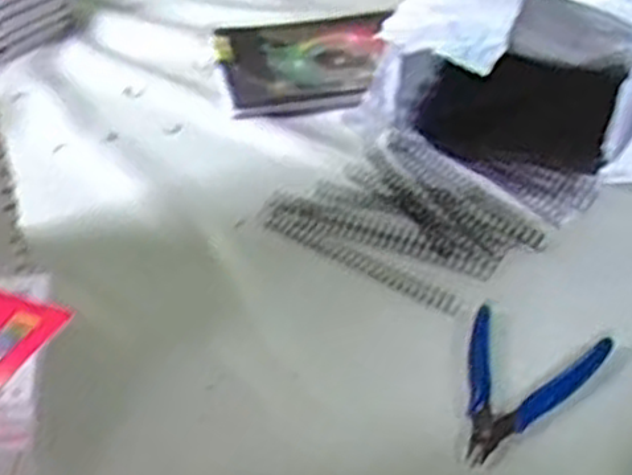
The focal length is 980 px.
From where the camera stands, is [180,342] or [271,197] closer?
[180,342]

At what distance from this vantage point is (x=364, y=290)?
0.638 meters

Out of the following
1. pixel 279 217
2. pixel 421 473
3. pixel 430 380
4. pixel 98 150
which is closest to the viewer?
pixel 421 473

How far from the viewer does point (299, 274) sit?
661 millimetres

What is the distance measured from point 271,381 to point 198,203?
0.651 ft

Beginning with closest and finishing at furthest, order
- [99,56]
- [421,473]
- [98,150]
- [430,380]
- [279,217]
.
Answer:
[421,473] → [430,380] → [279,217] → [98,150] → [99,56]

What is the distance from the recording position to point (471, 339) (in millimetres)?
592

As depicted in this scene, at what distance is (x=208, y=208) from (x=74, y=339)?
156 millimetres

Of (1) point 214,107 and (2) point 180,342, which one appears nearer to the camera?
(2) point 180,342

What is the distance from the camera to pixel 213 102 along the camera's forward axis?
0.845 metres

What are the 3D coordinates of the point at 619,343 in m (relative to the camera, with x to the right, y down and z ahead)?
(0.183, 0.064, 0.583)

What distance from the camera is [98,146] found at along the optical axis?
0.811 metres

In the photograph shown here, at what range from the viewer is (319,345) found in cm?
60.2

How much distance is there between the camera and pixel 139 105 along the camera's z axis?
86.3 cm

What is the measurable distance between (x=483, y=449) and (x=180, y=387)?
0.603 feet

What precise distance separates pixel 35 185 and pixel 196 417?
29.0 cm

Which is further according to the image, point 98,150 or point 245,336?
point 98,150

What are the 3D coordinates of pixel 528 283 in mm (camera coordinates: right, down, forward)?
(137, 30, 629)

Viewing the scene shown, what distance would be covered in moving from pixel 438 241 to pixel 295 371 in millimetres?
152

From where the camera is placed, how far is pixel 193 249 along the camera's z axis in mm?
684

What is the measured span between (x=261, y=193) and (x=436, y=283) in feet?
0.544

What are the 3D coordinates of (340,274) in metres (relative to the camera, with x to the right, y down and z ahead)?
(0.016, 0.025, 0.655)

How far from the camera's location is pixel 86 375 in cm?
58.5
